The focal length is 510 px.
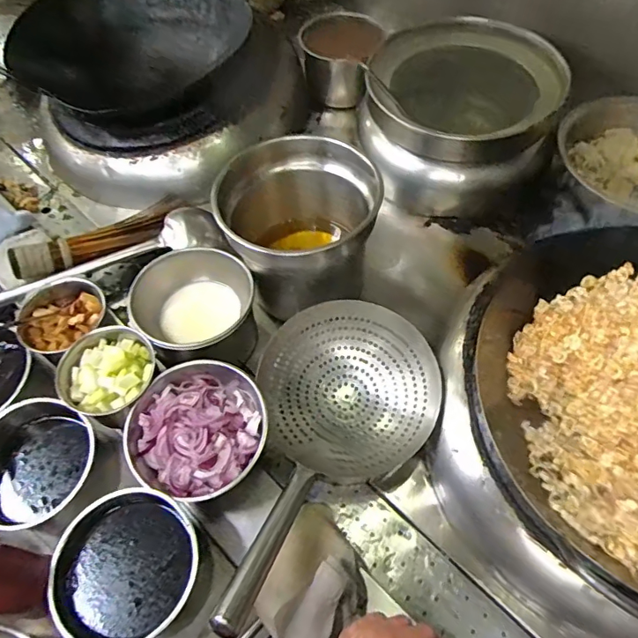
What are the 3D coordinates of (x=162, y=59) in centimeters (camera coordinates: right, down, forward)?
(-32.1, -53.2, 103.9)

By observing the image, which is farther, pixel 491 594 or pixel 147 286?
pixel 147 286

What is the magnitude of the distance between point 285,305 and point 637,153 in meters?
0.68

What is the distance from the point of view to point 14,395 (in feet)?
2.15

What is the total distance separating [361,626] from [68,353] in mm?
489

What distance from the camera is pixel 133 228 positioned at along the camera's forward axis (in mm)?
880

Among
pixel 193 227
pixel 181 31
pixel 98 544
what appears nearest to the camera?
pixel 98 544

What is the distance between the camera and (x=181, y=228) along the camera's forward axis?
84.3 centimetres

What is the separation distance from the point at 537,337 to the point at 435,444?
19.1 centimetres

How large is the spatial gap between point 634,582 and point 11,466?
2.382ft

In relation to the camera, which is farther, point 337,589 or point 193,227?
point 193,227

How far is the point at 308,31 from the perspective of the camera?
1.08 m

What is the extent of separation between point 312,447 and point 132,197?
0.61 m

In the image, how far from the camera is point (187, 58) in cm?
106.1

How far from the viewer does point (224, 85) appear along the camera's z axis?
938 millimetres

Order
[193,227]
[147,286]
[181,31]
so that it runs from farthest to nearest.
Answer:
[181,31] → [193,227] → [147,286]

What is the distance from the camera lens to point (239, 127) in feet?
3.13

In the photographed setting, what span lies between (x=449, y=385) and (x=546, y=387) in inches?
4.68

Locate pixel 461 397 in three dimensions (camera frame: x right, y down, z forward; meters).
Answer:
(0.184, 0.102, 0.656)

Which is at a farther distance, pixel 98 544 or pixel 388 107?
pixel 388 107

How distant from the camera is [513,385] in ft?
1.95

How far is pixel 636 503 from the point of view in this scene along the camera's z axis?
0.50 metres

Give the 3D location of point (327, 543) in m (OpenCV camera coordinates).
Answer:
(0.010, 0.271, 0.614)
